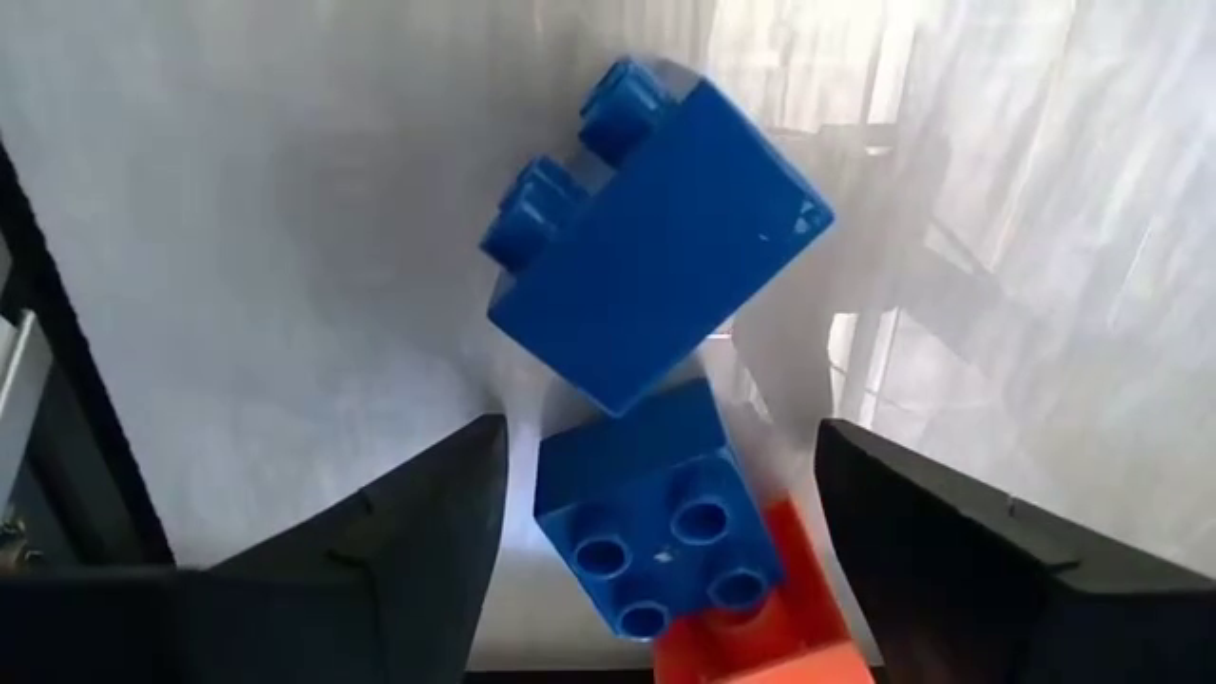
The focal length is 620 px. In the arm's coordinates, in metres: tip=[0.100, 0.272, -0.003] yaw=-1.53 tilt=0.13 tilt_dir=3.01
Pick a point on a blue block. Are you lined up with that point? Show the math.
Blue block: at (648, 515)
Spot straight below the gripper: (666, 444)
Offset right in the image ≈ -0.004 m
Offset up in the image ≈ 0.006 m (as if seen from straight overhead; perspective puts the point's pixel below the landing spot)
Image right, in the arm's axes = (cos(yaw), sin(yaw)) = (cos(-1.53), sin(-1.53)) = (0.041, -0.999)
Image up, in the arm's axes = (-sin(yaw), cos(yaw)) = (0.999, 0.041)
Move = offset right × image right + offset up × image up = -0.004 × (0.041, -0.999) + 0.006 × (0.999, 0.041) = (0.006, 0.004) m
Target = tip + move = (0.100, 0.272) + (0.006, 0.004) = (0.106, 0.276) m
Length of the move = √(0.006² + 0.004²) = 0.007 m
Lined up (within 0.02 m)? 0.007 < 0.02, so yes
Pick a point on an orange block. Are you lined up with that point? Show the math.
Orange block: at (783, 645)
Spot straight below the gripper: (666, 444)
Offset right in the image ≈ 0.017 m
Offset up in the image ≈ -0.016 m
Image right, in the arm's axes = (cos(yaw), sin(yaw)) = (cos(-1.53), sin(-1.53)) = (0.041, -0.999)
Image up, in the arm's axes = (-sin(yaw), cos(yaw)) = (0.999, 0.041)
Move = offset right × image right + offset up × image up = 0.017 × (0.041, -0.999) + (-0.016) × (0.999, 0.041) = (-0.015, -0.018) m
Target = tip + move = (0.100, 0.272) + (-0.015, -0.018) = (0.085, 0.254) m
Length of the move = √((-0.015)² + (-0.018)²) = 0.023 m
Lined up (within 0.02 m)? 0.023 ≥ 0.02, so no
